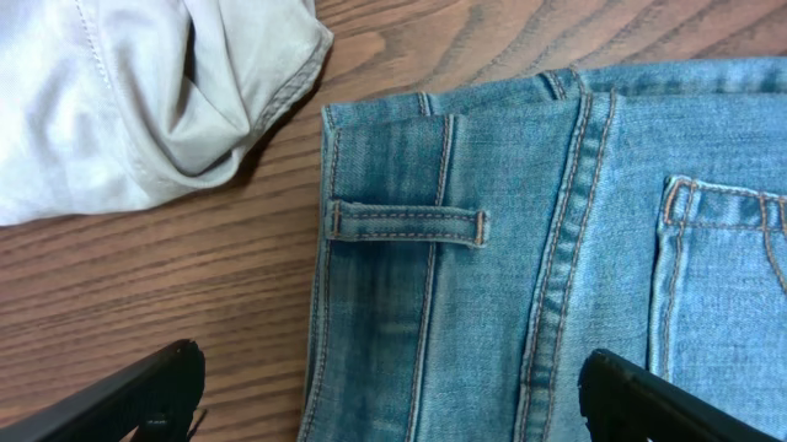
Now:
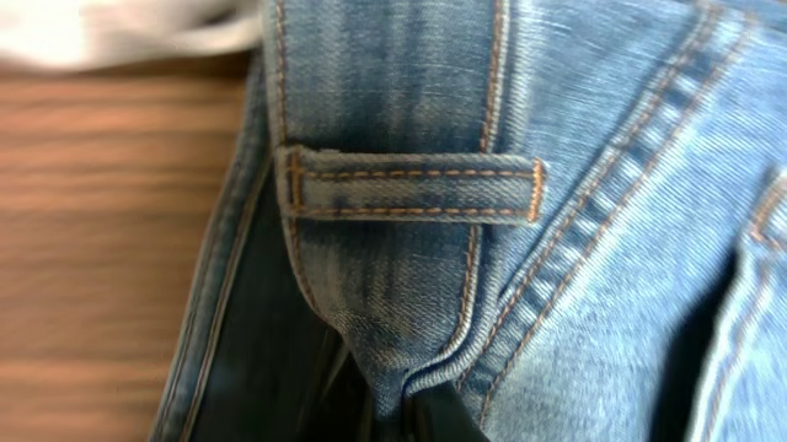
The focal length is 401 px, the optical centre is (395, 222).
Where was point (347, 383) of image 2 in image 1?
on the gripper
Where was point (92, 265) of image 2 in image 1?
[178, 317]
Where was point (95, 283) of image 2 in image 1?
[181, 328]
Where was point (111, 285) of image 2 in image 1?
[190, 327]
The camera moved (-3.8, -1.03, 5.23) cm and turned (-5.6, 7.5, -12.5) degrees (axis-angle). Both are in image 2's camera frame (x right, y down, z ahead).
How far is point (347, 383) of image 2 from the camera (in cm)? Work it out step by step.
Same point in image 1: it moves with the camera, so can't triangulate
Depth by eye ≈ 7.1 cm
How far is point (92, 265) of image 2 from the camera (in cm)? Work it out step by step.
Same point in image 1: (178, 317)
Lens distortion: small
Corrected for the turn = (178, 317) rotated by (5.6, -7.5, 12.5) degrees = (96, 225)
Parallax in y = 225 − 265 = -40 px
Pixels from centre = 225 − 222 = 3 px
Depth = (focal length × move down − pixels from centre × move ahead) ÷ parallax = (401 × (-1.03) − 3 × 5.23) ÷ (-40) = (-413.03 − 15.69) ÷ (-40) = -428.72 ÷ (-40) = 10.7 cm
